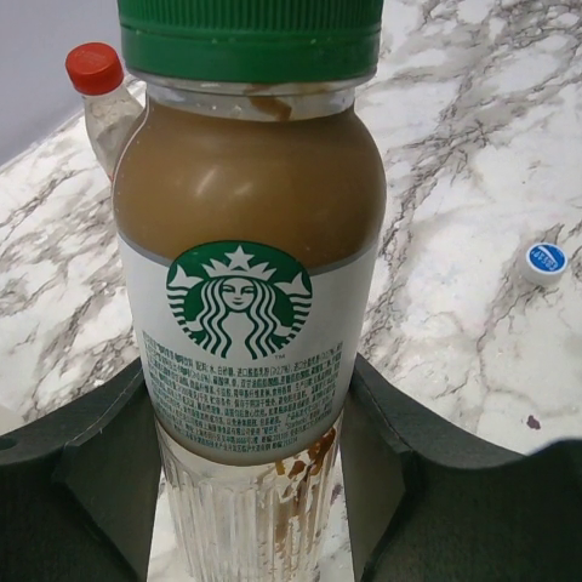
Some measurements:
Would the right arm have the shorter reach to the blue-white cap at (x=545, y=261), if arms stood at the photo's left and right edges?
Yes.
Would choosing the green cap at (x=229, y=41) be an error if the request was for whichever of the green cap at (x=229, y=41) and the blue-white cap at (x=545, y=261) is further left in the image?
No.
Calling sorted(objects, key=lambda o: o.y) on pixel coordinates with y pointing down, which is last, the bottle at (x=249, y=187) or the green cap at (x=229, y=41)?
The bottle.
